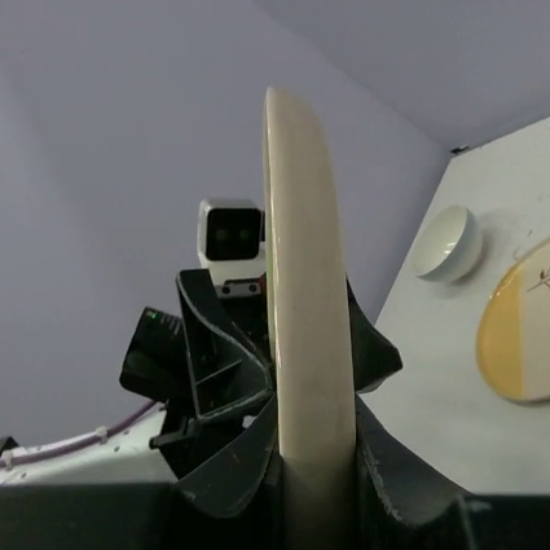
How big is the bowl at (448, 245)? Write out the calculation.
Actual size ≈ 10.7 cm
Edge pixels: (431, 281), (467, 210)
Size in the image = √((467 − 431)² + (281 − 210)²) = 80 px
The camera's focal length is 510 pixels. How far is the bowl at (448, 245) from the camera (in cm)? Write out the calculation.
Distance = focal length × actual size / size in the image = 510 × 10.7 / 80 = 68.2 cm
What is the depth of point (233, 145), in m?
0.855
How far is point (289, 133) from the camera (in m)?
0.108
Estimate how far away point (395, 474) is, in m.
0.082
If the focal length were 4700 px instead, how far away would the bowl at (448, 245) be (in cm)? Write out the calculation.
Distance = focal length × actual size / size in the image = 4700 × 10.7 / 80 = 628.6 cm
